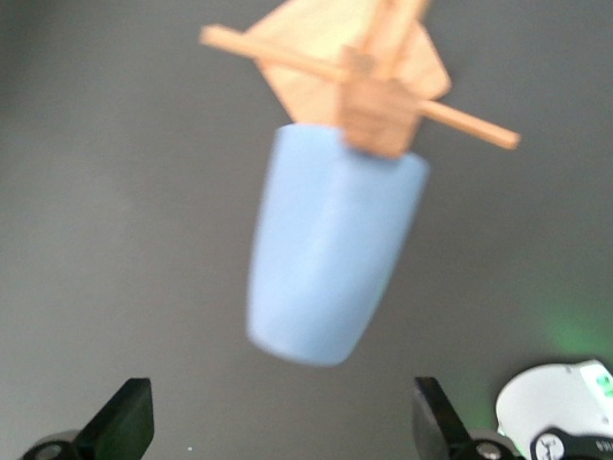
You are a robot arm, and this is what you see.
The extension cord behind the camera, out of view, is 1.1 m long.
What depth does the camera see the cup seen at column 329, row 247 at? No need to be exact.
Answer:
0.20 meters
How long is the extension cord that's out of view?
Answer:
The extension cord is 1.1 m long.
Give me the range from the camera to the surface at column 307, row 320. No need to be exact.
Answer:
0.21 meters
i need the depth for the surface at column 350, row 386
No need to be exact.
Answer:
0.66 meters
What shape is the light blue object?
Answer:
It looks like a cylinder that tapers a little towards one end.
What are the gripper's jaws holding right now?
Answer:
Nothing
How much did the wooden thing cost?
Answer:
Can't tell from the photo
